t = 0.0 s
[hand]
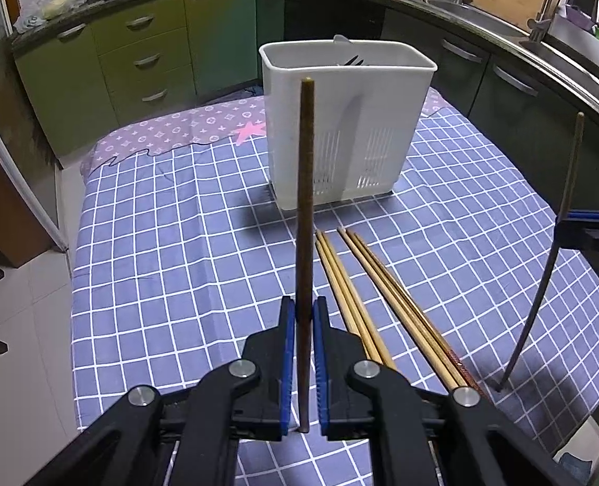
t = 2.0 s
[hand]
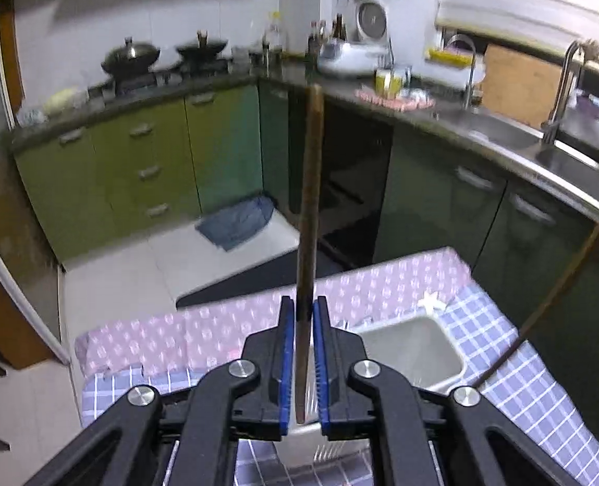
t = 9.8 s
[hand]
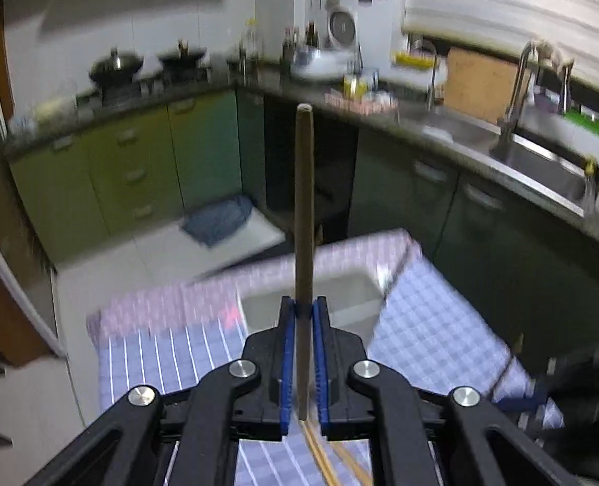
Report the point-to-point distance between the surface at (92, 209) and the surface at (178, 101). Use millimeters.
726
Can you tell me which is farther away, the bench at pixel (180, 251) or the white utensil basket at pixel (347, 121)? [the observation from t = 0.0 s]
bench
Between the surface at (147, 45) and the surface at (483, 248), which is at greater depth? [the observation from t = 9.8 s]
surface at (147, 45)
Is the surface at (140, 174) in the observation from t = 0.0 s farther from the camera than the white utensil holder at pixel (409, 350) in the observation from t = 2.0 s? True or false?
true
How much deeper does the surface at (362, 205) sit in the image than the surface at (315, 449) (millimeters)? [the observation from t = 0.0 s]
138
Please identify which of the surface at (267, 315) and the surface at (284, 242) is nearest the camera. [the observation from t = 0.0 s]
surface at (267, 315)
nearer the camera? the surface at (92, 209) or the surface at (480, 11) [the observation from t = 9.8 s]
surface at (480, 11)
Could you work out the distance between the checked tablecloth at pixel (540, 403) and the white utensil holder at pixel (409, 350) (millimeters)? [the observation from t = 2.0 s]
257
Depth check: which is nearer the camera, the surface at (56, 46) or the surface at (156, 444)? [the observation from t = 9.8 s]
surface at (156, 444)
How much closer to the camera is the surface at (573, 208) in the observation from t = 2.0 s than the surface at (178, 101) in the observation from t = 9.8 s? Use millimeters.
911
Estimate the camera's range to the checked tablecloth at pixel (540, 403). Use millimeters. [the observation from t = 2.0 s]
294
